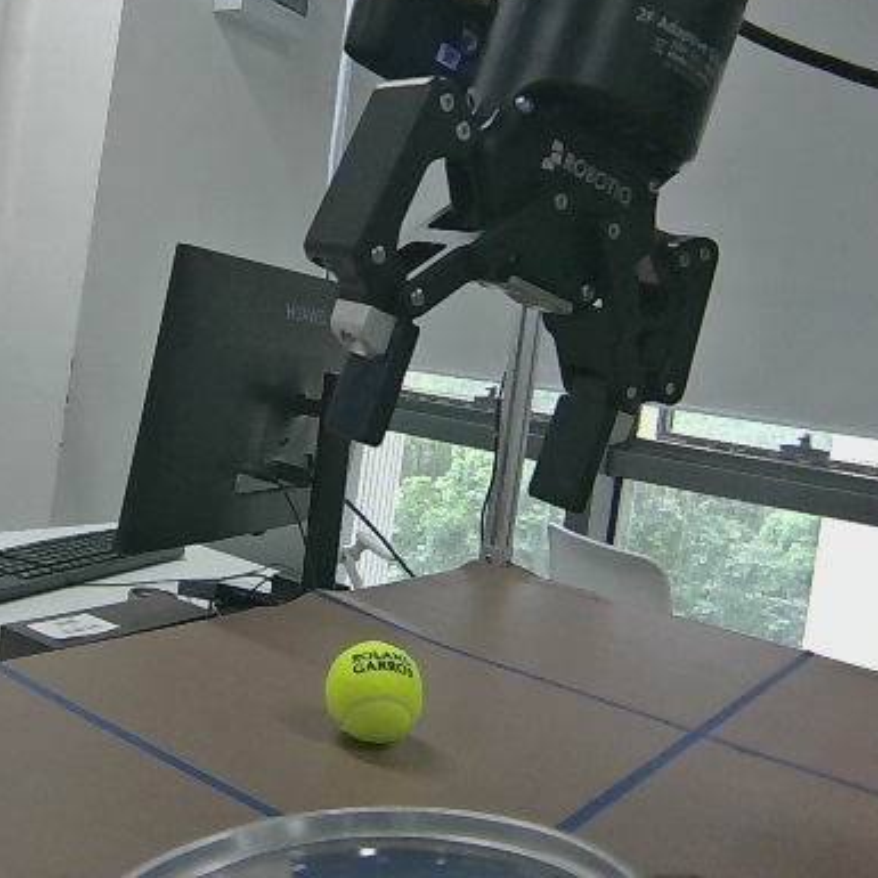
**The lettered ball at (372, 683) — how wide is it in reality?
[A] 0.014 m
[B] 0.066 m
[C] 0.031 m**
B

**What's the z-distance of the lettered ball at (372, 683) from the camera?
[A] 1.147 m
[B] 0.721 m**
B

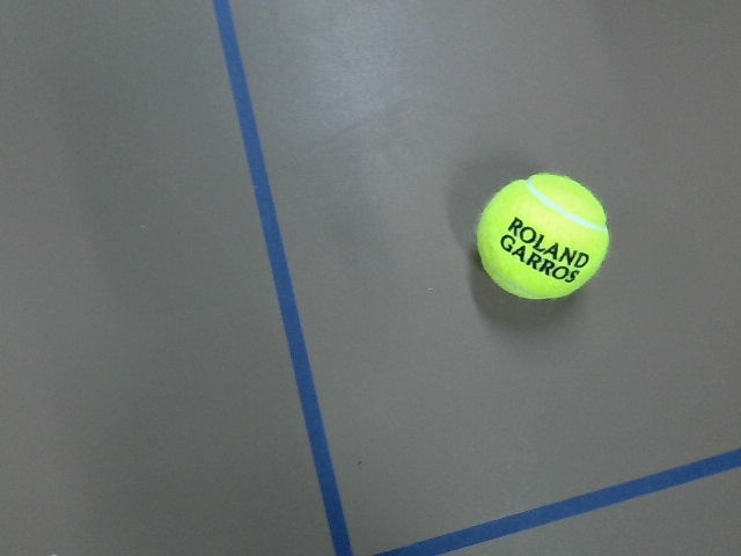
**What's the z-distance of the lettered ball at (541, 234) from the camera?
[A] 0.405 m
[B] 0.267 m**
B

